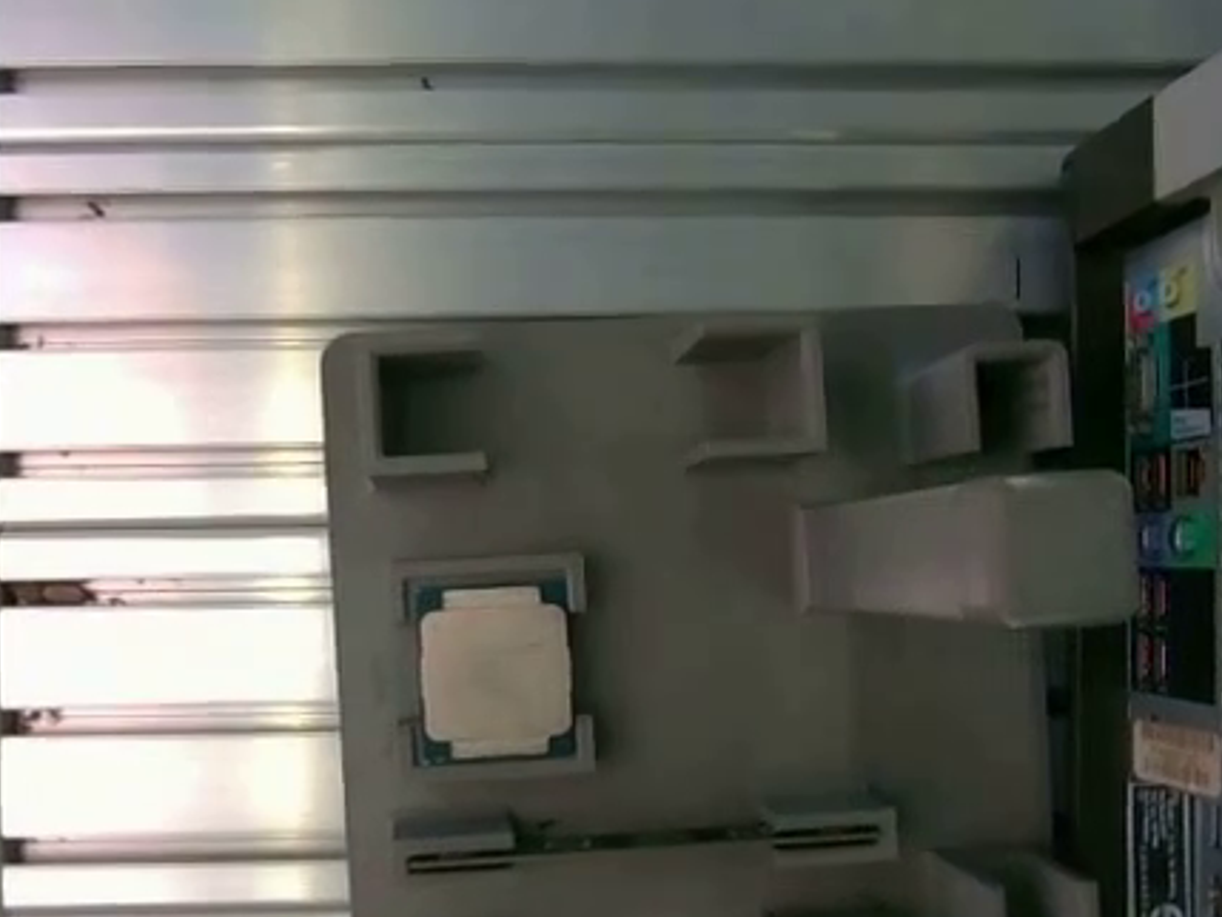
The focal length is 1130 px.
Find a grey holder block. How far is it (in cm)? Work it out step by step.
Position in the image: (1004, 548)
Opposite edges: (963, 484), (971, 620)
Apparent span = sqrt((971 - 963)^2 + (620 - 484)^2) = 136 px
True span: about 2.7 cm
Depth = focal length * true span / apparent span = 1130 * 2.7 / 136 = 22.4 cm
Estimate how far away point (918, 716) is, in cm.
34.6
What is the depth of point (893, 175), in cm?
35.3
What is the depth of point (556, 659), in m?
0.328
